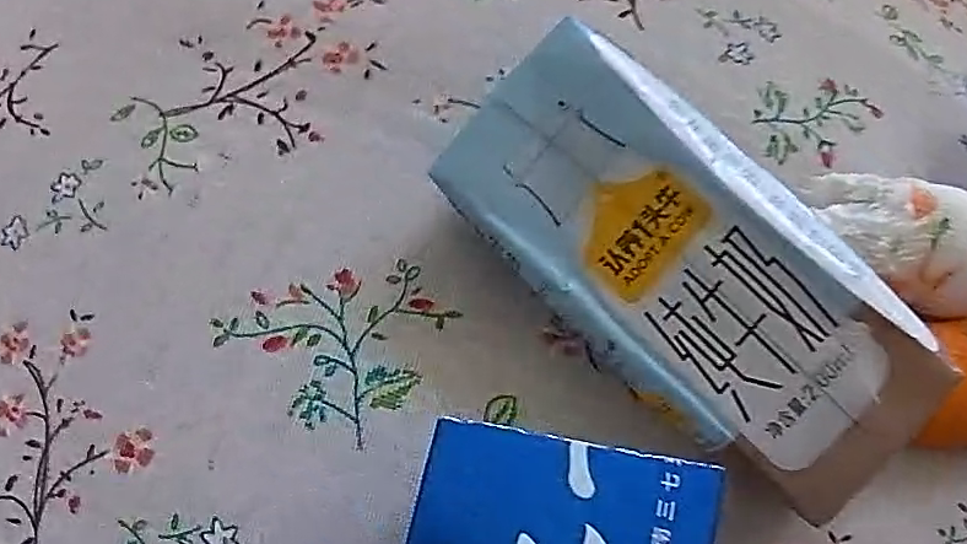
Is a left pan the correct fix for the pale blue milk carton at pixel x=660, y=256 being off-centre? no
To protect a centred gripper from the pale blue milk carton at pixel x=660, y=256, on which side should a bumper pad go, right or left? right
